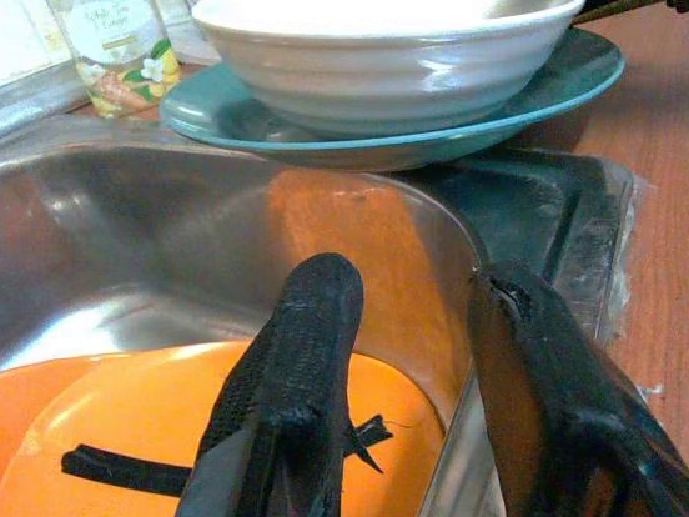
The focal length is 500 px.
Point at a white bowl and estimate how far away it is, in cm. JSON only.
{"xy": [385, 51], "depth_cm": 16.5}
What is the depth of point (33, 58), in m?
0.441
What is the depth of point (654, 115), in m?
0.269
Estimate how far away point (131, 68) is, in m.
0.388
